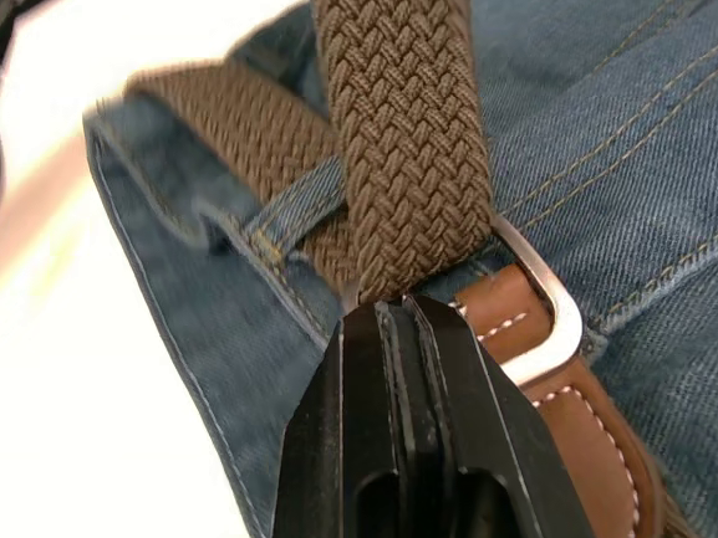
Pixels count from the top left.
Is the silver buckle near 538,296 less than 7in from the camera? yes
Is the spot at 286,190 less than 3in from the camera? no
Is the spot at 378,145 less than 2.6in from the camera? no
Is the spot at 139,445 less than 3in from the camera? no
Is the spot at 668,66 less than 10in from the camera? yes
